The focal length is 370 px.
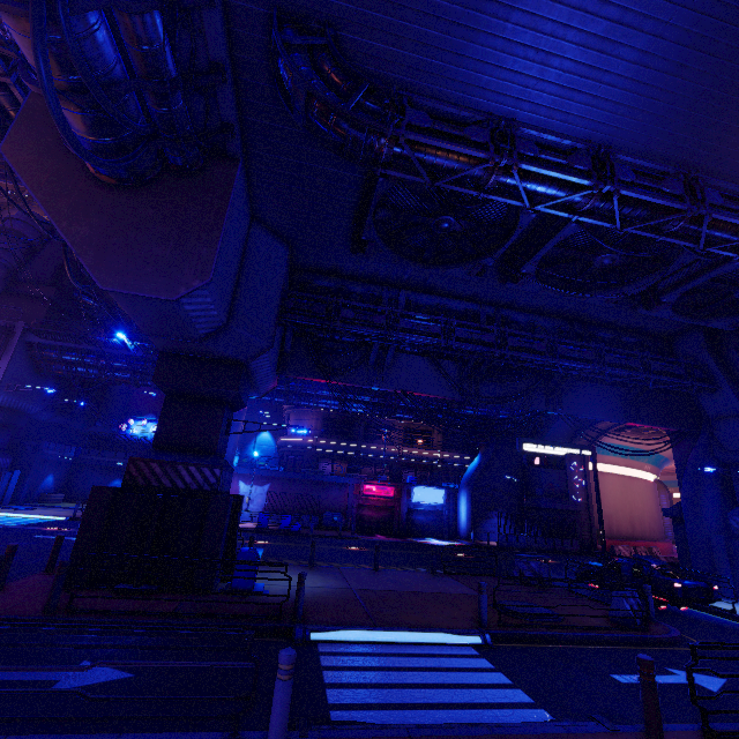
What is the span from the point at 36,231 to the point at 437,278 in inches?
1534

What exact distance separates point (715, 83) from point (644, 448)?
39.7 metres

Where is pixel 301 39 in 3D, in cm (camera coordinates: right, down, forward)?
(-140, -686, 768)

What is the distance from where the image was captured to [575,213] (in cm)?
909

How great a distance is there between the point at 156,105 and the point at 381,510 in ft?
116

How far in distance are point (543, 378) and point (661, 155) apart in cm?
1178

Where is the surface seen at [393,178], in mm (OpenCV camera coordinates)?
(656, -5297, 10242)

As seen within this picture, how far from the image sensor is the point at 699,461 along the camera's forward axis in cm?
2014

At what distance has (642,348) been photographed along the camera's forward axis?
21078 mm

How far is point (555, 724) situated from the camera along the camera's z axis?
5.71 meters

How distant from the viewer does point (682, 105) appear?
900cm

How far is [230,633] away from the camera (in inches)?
190

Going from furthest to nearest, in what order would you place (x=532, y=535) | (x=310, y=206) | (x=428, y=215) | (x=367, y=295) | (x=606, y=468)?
(x=606, y=468)
(x=532, y=535)
(x=367, y=295)
(x=310, y=206)
(x=428, y=215)

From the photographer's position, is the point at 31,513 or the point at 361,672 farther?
the point at 31,513

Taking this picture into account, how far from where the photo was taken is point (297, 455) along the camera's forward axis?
1695 inches

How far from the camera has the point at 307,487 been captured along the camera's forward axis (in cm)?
3550

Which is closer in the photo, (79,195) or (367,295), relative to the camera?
(79,195)

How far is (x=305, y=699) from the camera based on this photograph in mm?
6168

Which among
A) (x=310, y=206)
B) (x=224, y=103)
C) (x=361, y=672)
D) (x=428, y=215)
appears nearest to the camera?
(x=361, y=672)

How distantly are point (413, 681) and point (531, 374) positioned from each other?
55.4 ft

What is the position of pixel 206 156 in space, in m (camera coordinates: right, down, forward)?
(-4.37, -5.70, 9.89)

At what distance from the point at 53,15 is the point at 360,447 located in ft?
129

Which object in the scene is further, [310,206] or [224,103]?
[310,206]
